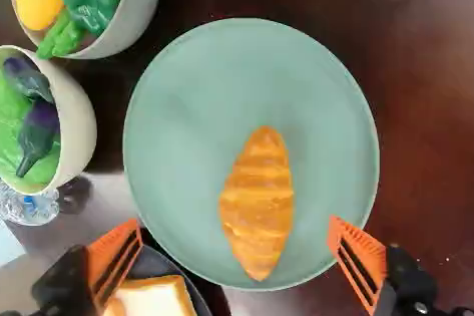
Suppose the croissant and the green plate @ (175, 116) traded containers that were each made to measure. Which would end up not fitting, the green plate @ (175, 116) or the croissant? the green plate
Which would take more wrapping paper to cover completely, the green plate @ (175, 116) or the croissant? the green plate
